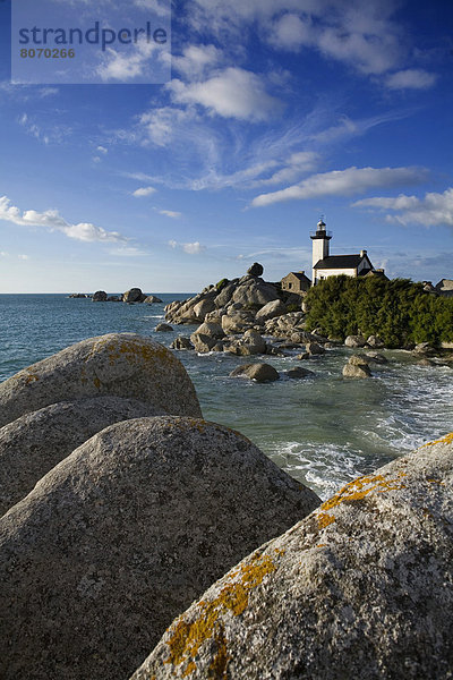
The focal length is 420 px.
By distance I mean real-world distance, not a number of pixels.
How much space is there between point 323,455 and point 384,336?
93.1 ft

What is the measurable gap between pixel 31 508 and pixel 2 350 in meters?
46.6

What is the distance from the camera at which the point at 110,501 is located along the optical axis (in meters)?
3.51

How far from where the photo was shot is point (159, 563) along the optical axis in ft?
10.9

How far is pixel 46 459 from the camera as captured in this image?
15.3 feet

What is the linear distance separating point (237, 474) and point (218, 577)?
0.80 metres

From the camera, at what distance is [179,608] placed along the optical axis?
3.21m

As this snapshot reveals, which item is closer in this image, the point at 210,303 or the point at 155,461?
the point at 155,461

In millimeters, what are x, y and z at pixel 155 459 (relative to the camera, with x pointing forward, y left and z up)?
(3689, 616, -1040)

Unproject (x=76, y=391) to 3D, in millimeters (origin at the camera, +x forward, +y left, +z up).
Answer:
(6293, 2229, -765)

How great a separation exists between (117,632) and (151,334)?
54.2 metres

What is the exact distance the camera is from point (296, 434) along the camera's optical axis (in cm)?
1655

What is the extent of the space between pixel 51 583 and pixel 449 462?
2.93 m

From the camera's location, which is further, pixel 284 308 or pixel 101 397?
pixel 284 308

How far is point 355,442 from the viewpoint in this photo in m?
15.6

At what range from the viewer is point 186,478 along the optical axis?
360 centimetres

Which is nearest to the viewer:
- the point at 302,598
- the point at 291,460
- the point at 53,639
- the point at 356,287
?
the point at 302,598

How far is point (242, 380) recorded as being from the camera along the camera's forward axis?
26641mm

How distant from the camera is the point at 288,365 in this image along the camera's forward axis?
32.1 m

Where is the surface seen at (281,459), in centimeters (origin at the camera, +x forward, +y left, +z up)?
(1377, -178, -388)

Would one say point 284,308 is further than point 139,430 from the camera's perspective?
Yes

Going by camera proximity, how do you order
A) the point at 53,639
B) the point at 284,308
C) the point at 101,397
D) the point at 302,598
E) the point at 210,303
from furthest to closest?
1. the point at 210,303
2. the point at 284,308
3. the point at 101,397
4. the point at 53,639
5. the point at 302,598

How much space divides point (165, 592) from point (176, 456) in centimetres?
102
